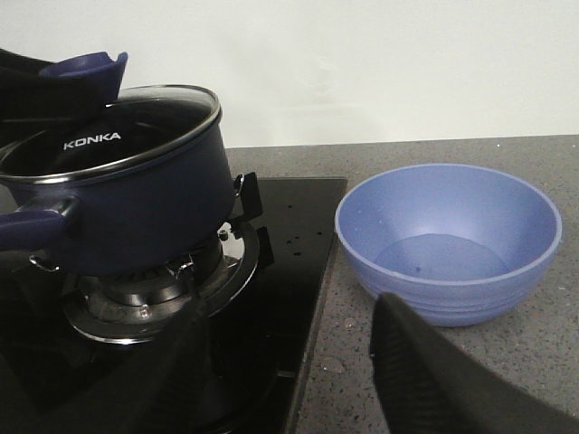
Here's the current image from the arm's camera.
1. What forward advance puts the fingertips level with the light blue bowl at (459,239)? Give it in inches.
Roughly 9.6 inches.
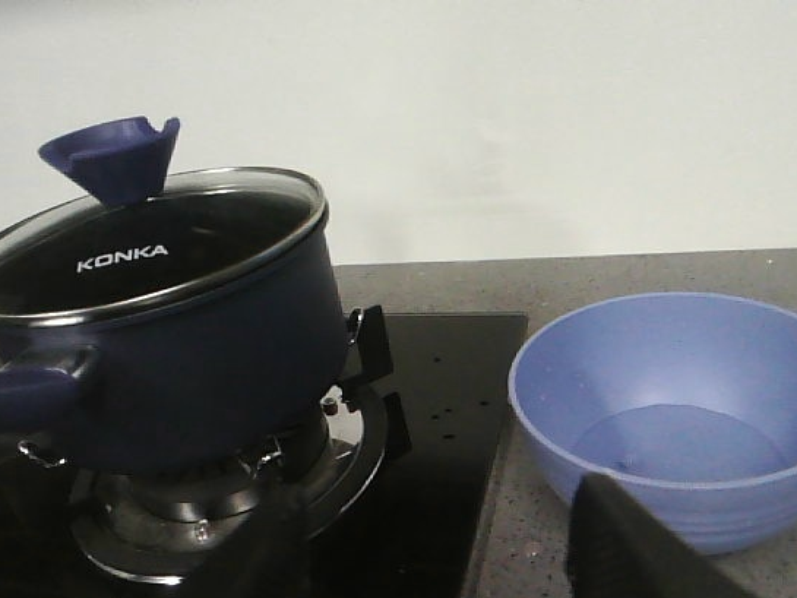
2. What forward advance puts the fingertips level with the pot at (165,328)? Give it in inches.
Roughly 6.6 inches.
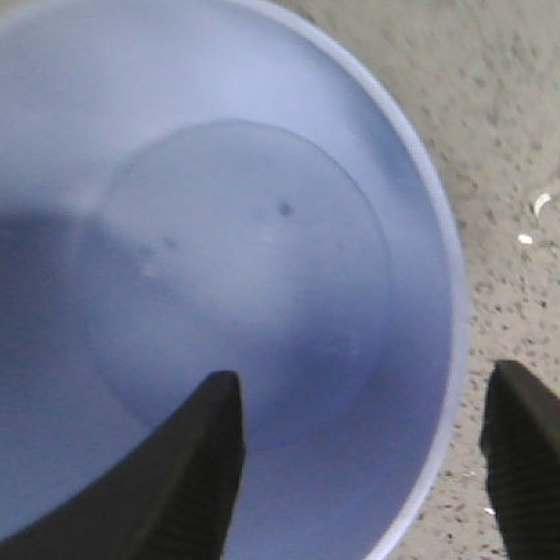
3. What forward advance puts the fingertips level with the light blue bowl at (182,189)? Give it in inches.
Roughly 4.0 inches.
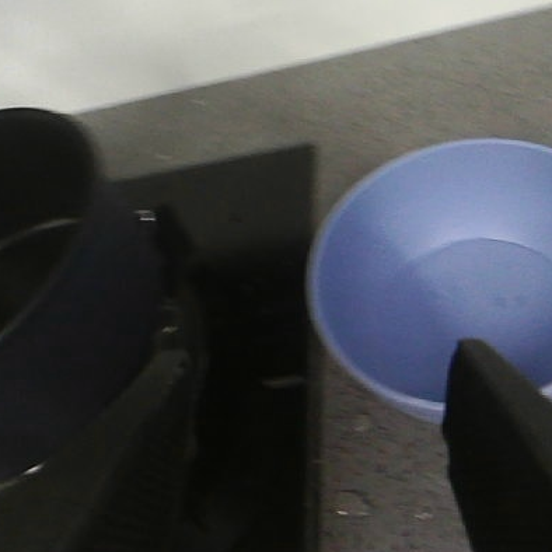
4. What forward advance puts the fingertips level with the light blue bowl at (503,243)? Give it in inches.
Roughly 9.8 inches.
